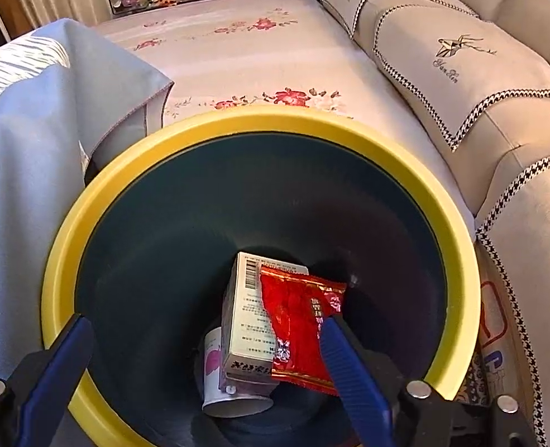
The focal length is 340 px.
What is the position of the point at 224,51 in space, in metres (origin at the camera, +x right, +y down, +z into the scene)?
(-0.185, -0.724, 1.305)

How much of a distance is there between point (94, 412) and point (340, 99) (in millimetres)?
1093

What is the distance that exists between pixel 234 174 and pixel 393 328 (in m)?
0.159

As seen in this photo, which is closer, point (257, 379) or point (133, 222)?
point (133, 222)

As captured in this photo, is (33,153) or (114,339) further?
(114,339)

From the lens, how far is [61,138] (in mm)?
188

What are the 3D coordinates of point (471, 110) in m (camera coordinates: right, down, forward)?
(0.459, -0.249, 0.660)

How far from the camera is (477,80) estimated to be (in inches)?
25.86

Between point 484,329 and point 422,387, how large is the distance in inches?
31.91

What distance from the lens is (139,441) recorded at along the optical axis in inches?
4.57

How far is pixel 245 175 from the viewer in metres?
0.255

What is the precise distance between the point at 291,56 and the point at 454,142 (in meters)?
0.788

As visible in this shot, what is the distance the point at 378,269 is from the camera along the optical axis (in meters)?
0.248

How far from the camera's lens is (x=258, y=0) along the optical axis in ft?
5.628

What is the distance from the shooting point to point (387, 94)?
1065 millimetres

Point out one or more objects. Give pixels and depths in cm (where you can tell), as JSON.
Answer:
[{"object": "white box", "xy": [248, 312], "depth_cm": 27.1}, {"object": "yellow-rimmed bin", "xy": [63, 267], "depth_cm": 16.1}, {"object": "beige sofa", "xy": [488, 50]}, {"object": "cup", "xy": [231, 396], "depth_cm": 27.0}, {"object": "red packet", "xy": [298, 323], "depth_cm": 26.8}]

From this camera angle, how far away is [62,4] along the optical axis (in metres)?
1.826
